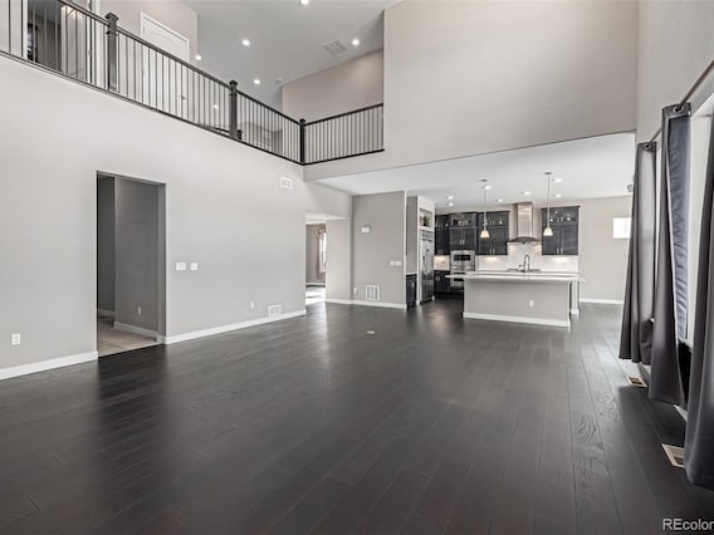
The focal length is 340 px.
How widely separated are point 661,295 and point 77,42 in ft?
24.7

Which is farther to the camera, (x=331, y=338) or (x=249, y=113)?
(x=249, y=113)

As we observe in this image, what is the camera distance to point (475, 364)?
13.6ft

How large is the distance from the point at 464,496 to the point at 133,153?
17.2 feet

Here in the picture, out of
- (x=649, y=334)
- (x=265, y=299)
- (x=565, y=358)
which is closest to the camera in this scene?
(x=649, y=334)

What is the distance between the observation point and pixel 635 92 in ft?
14.9

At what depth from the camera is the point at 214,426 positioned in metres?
2.53

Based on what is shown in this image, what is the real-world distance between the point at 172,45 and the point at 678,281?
786 centimetres

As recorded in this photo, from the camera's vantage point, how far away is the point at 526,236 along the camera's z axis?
10.0 m

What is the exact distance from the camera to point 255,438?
237cm

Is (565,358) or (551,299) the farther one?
(551,299)

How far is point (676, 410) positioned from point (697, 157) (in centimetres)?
203

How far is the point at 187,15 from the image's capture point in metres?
6.30

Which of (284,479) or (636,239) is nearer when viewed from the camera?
(284,479)

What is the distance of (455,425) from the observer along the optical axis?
263 centimetres

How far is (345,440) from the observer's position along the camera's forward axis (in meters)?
2.38

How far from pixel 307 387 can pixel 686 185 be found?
11.9 ft

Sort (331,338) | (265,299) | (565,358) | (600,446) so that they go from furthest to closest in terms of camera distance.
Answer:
(265,299), (331,338), (565,358), (600,446)

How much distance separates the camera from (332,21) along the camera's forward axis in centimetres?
677

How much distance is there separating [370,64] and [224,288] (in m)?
6.30

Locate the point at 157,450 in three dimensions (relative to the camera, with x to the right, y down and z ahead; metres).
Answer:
(-1.31, 1.20, 2.19)

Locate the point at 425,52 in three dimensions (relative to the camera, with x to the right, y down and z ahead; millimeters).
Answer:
(1161, -3701, 5951)

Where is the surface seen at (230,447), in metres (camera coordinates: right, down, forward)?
(-0.84, 1.20, 2.24)
